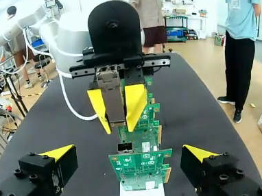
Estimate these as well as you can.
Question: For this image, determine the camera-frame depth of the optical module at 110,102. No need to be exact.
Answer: 11 cm

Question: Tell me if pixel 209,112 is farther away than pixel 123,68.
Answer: yes

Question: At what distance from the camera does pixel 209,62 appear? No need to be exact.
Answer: 239 cm

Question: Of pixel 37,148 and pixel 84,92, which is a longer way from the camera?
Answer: pixel 84,92

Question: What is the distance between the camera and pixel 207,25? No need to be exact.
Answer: 367 cm

